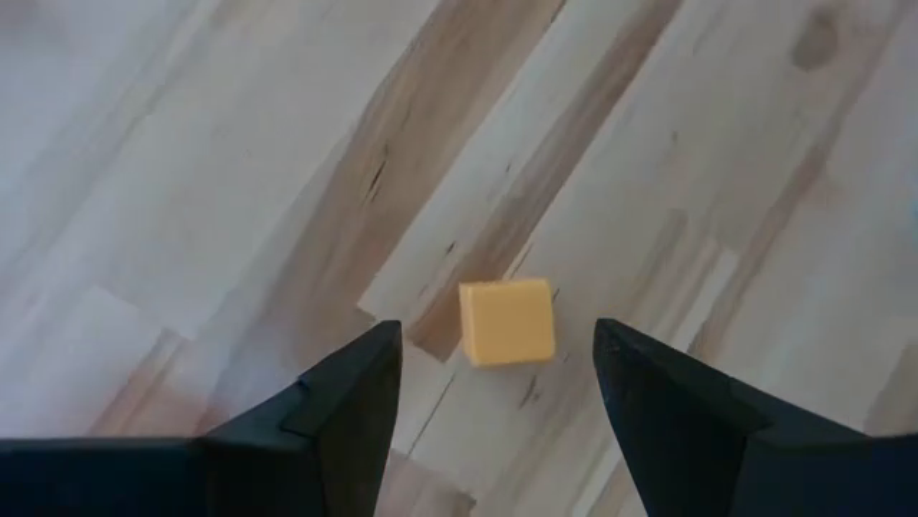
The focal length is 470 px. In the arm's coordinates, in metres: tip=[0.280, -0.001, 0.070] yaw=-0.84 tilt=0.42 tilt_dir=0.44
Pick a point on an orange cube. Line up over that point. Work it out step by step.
Orange cube: pixel (505, 322)
Where the gripper would land: (470, 325)
Gap right in the image ≈ 0.012 m
Gap up in the image ≈ 0.001 m
Image right, in the arm's axes = (cos(yaw), sin(yaw)) = (cos(-0.84), sin(-0.84)) = (0.667, -0.745)
Image up, in the arm's axes = (-sin(yaw), cos(yaw)) = (0.745, 0.667)
Move = gap right × image right + gap up × image up = 0.012 × (0.667, -0.745) + 0.001 × (0.745, 0.667) = (0.009, -0.008) m
Goal = tip + move = (0.280, -0.001) + (0.009, -0.008) = (0.289, -0.009) m
Length of the move = √(0.009² + (-0.008)²) = 0.012 m
Lined up before the move (within 0.02 m)? 0.012 < 0.02, so yes
